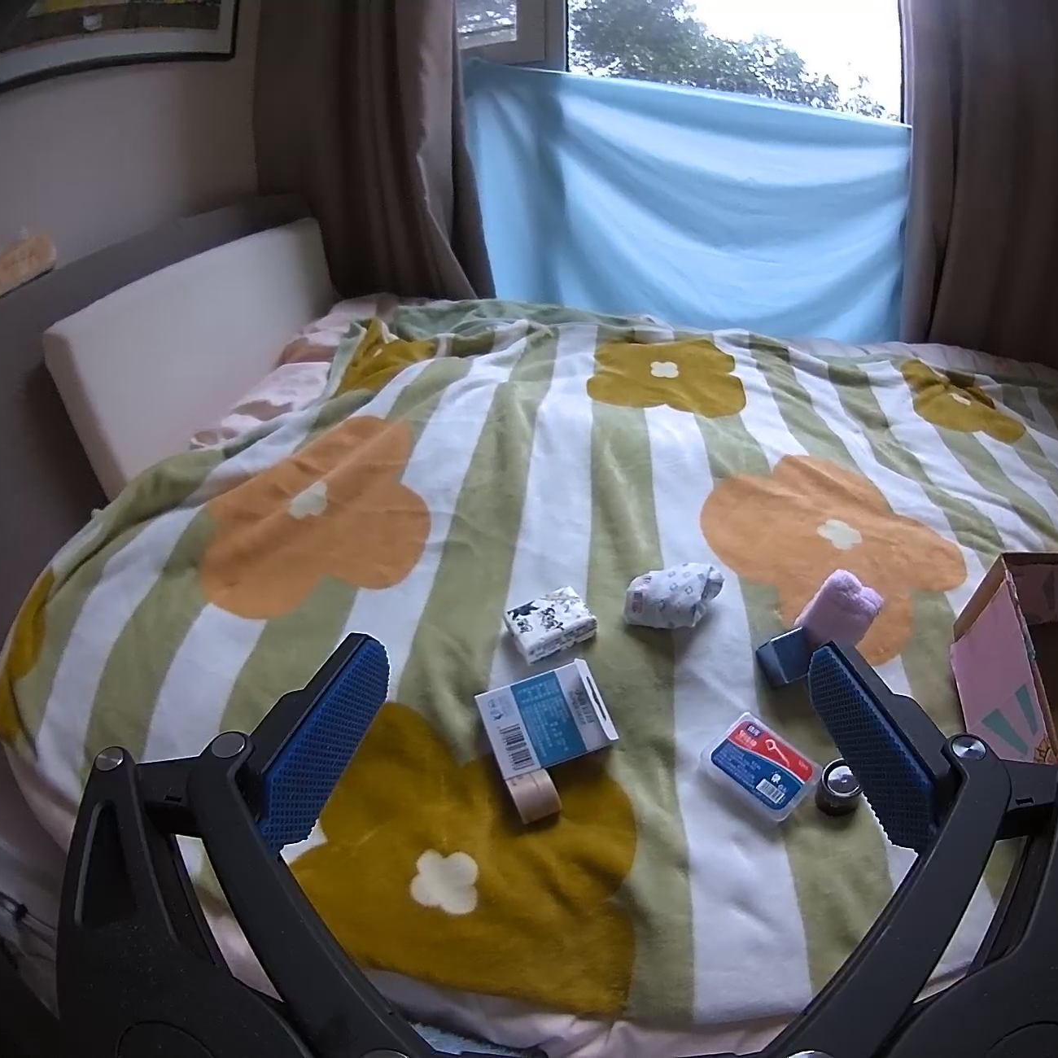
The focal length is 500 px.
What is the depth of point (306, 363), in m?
0.704
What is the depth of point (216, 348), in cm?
59.2
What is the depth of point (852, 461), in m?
0.600
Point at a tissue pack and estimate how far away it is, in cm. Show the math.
Location: (551, 622)
Edge pixels: (513, 640), (588, 607)
Size in the image = √((588 − 513)² + (640 − 607)²) = 82 px
Real size ≈ 6.3 cm
Depth = focal length × real size ÷ size in the image = 500 × 6.3 ÷ 82 = 38.4 cm
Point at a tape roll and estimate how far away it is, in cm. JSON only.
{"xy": [533, 797], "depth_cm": 28.2}
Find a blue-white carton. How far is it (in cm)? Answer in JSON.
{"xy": [544, 714], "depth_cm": 32.6}
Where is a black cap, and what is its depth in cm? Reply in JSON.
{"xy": [837, 788], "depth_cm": 27.6}
